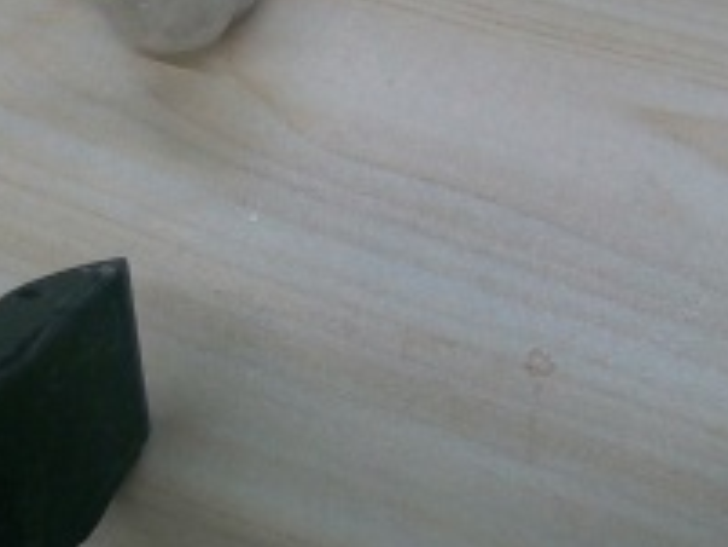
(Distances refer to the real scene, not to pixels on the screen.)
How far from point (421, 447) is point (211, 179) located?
0.049 metres

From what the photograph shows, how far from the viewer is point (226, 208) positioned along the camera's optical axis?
113mm

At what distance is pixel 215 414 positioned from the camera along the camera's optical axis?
10.1cm

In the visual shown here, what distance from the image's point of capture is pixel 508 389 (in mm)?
98

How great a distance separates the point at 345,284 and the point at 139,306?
0.090ft

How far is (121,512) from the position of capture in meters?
0.097

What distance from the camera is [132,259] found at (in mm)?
112

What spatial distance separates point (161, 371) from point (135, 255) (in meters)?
0.018

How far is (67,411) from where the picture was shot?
2.86 inches

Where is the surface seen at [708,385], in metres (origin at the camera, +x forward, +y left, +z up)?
(0.095, -0.043, -0.014)

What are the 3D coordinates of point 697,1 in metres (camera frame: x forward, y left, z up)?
(0.120, -0.054, 0.044)

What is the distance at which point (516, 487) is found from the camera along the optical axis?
0.093 meters

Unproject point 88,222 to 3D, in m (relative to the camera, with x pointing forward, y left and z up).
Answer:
(0.115, 0.038, 0.007)

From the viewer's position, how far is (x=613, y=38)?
0.390 ft

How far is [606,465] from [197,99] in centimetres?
7.9

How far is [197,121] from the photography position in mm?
120

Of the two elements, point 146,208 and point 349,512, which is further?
point 146,208

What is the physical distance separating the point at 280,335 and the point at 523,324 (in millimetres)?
31
